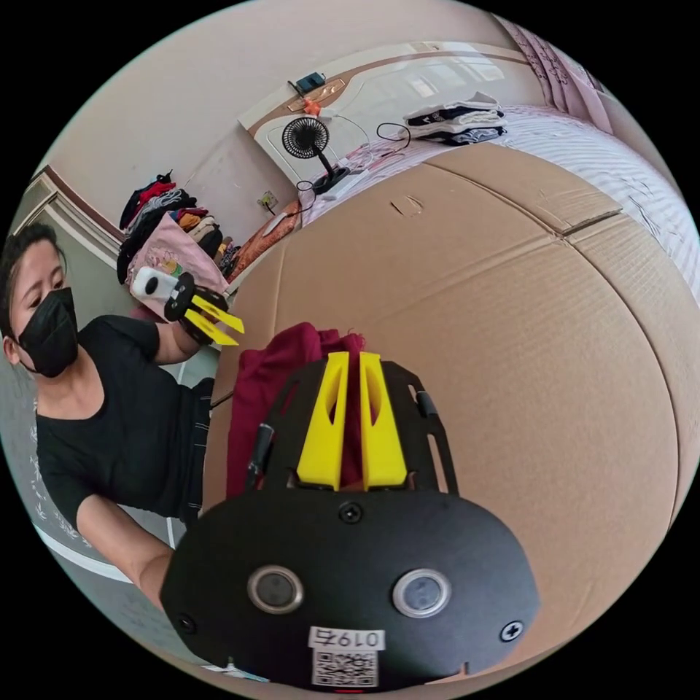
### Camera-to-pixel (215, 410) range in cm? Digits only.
52.4

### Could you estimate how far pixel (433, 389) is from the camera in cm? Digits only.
24.5

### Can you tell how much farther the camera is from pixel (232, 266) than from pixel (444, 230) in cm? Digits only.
85.2

